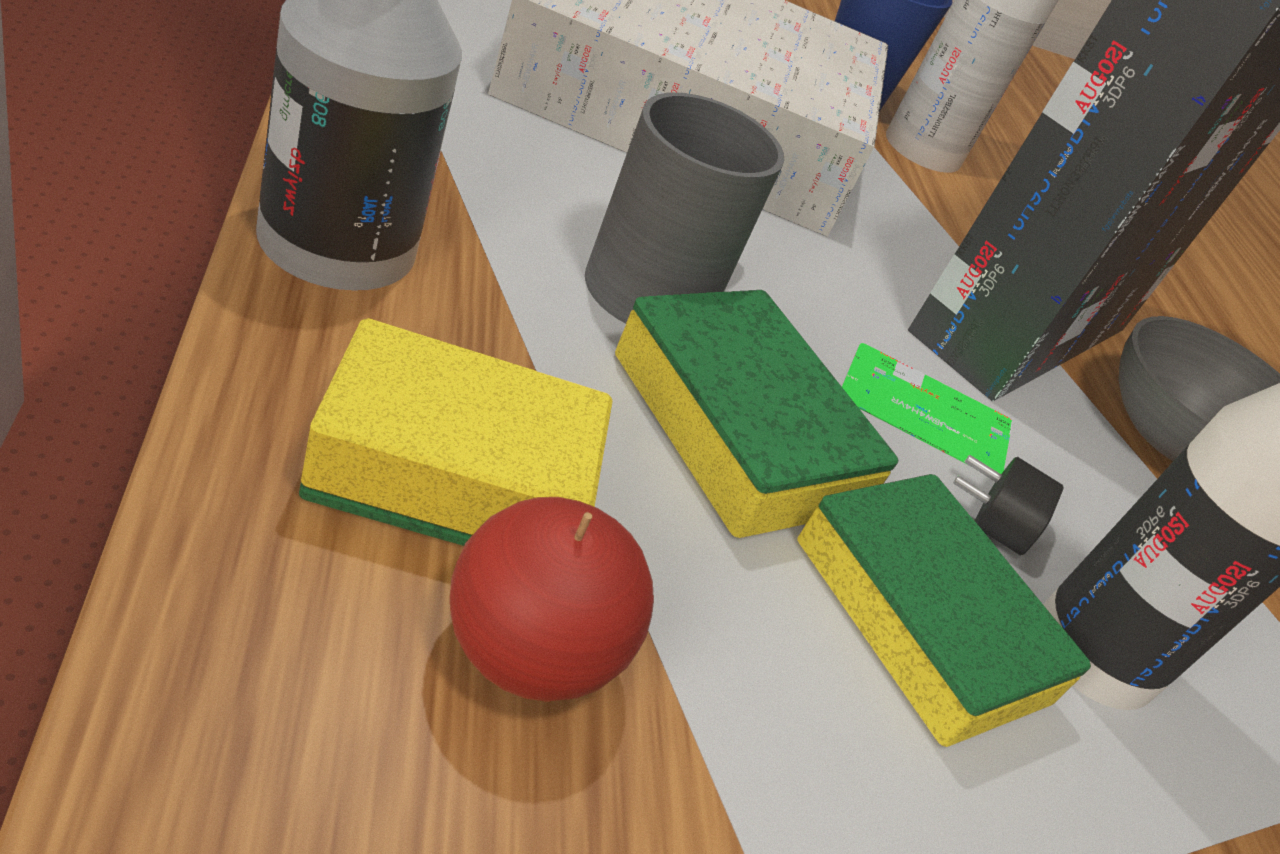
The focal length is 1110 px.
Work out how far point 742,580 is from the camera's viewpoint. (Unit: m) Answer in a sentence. It's 0.423 m away.
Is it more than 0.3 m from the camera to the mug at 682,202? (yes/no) yes
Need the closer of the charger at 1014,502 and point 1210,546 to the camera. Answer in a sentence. It's point 1210,546.
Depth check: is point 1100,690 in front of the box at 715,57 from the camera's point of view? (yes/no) yes
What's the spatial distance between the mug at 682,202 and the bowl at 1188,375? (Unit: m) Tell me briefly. Around 0.334 m.
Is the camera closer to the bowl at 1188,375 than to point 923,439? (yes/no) no
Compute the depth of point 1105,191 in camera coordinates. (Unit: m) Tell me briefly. Around 0.498 m.
